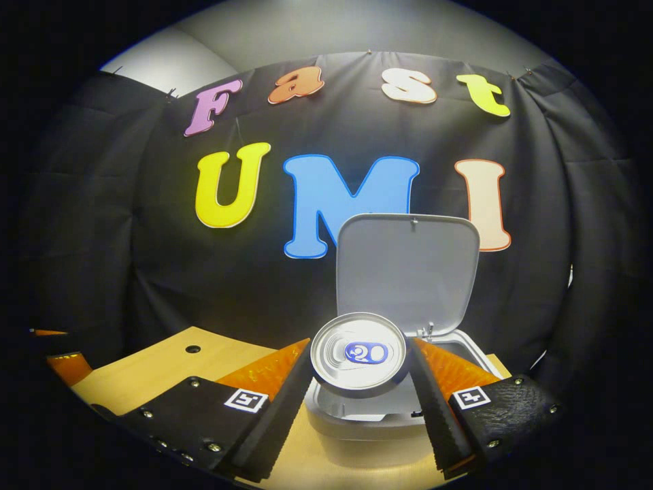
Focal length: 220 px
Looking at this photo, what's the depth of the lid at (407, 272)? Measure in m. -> 0.271m.
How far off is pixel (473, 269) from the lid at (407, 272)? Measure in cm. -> It's about 10.2cm.
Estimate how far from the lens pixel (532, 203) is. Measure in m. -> Approximately 0.418m.
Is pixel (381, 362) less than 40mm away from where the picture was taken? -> No.
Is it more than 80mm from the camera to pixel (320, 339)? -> Yes.
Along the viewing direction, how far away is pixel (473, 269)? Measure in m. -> 0.254m, roughly.
